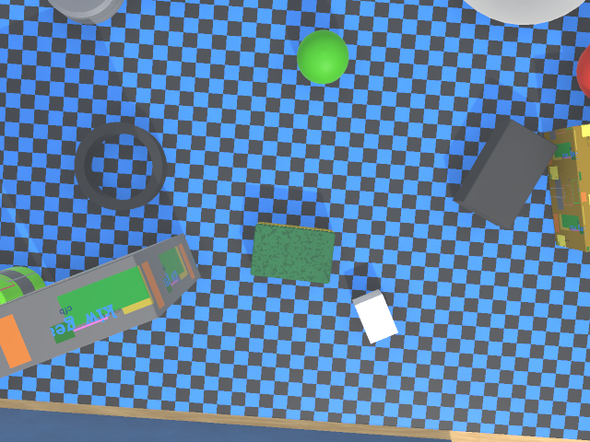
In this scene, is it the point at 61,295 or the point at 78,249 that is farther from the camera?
the point at 78,249

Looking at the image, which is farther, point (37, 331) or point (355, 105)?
point (355, 105)

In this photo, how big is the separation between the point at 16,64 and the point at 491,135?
0.547 m

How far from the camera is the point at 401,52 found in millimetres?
647

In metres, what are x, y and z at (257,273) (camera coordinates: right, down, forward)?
(-0.041, 0.058, 0.625)

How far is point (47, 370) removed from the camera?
0.671 m

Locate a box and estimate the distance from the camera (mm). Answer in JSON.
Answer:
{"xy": [505, 173], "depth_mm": 612}

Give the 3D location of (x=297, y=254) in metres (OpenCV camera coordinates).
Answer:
(0.003, 0.037, 0.623)

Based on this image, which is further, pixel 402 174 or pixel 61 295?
pixel 402 174

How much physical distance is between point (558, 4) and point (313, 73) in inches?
11.16

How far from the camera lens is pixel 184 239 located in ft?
2.142

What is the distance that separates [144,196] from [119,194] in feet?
0.140

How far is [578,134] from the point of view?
58.4 centimetres

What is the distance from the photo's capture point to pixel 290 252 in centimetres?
62.3

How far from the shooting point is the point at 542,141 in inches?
24.03

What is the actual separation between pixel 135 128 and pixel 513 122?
411 millimetres

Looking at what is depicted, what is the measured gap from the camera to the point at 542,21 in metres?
0.624

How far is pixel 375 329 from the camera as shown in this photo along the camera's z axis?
0.636 metres
